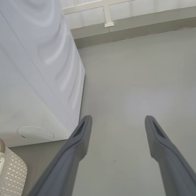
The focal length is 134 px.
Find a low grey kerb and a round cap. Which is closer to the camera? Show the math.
Low grey kerb: at (171, 24), depth ≈ 82.1 cm
Round cap: at (34, 133), depth ≈ 39.9 cm
Compare the depths: 39.9 < 82.1
Answer: round cap
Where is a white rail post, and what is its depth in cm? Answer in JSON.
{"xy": [107, 16], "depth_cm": 83.9}
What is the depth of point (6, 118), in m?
0.339
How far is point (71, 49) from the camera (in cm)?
53.5
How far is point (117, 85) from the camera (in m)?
0.596
